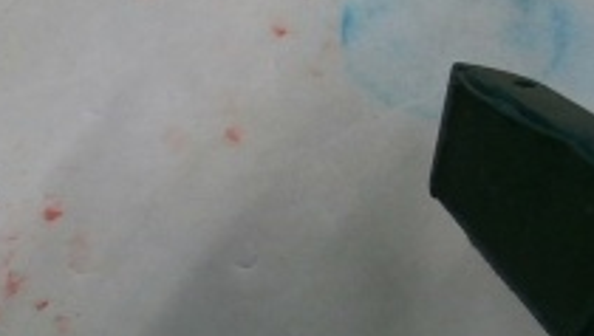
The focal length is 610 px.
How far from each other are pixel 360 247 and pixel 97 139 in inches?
2.57

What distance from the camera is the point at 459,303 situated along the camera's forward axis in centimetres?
11.5

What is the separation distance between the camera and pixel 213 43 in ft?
0.48

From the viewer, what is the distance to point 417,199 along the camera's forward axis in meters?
0.12

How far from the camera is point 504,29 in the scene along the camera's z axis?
0.14 metres

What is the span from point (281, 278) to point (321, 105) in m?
0.04

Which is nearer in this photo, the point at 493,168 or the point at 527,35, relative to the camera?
the point at 493,168

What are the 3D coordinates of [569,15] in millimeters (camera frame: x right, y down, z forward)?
(55, -32, 137)

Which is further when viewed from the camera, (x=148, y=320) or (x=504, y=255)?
(x=148, y=320)

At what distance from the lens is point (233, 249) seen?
0.12 m

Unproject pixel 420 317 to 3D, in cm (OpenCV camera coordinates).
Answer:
(2.1, 2.6, 11.5)

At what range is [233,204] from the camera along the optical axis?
0.13 metres

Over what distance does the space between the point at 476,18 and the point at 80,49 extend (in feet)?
0.31

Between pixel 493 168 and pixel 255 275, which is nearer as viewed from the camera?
pixel 493 168

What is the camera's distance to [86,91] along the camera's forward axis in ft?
0.48

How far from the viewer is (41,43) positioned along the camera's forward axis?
156 mm

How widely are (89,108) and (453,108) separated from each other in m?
0.09

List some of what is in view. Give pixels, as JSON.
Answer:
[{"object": "blue ring stain", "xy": [459, 18]}]
